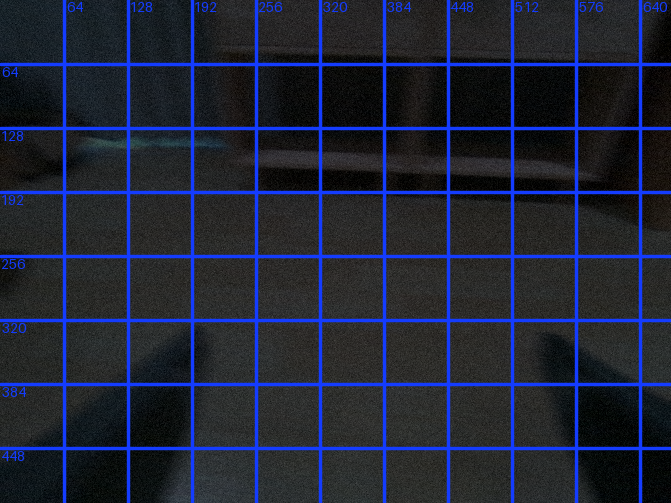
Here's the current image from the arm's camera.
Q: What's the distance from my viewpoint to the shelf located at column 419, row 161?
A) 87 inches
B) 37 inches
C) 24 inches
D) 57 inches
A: D) 57 inches
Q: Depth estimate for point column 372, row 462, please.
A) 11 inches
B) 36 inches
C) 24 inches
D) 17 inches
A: C) 24 inches
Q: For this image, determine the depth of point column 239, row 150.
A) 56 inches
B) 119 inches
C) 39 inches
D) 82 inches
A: A) 56 inches
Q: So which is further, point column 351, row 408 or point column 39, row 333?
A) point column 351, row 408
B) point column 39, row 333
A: B) point column 39, row 333
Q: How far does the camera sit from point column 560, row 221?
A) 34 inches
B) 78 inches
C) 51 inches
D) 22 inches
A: C) 51 inches
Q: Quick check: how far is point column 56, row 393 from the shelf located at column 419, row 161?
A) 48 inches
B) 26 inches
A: A) 48 inches
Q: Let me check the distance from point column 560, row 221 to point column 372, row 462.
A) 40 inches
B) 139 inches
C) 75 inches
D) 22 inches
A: A) 40 inches
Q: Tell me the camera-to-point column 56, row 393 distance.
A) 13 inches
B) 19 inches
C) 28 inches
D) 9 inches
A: C) 28 inches
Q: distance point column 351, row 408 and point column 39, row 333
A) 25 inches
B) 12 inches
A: A) 25 inches
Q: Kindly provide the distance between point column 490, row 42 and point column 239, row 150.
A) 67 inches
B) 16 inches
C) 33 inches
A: C) 33 inches
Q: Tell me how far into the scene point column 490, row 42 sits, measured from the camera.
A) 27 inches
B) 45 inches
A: B) 45 inches
